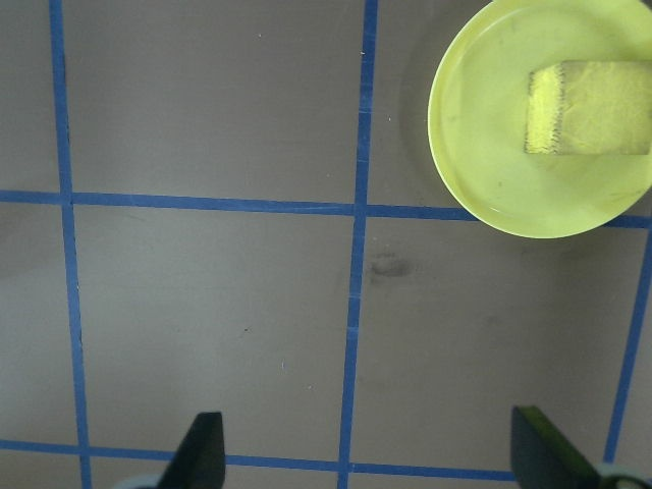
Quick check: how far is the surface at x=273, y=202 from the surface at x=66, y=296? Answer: 202 millimeters
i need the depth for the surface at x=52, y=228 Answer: 397 millimeters
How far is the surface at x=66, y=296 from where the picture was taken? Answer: 410 millimeters
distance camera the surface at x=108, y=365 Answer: 422 millimeters
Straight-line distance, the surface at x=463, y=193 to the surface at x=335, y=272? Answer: 121 millimeters
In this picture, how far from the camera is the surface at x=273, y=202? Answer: 385 millimeters
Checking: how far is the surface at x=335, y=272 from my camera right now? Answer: 396 millimeters
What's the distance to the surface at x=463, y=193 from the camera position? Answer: 366 millimeters
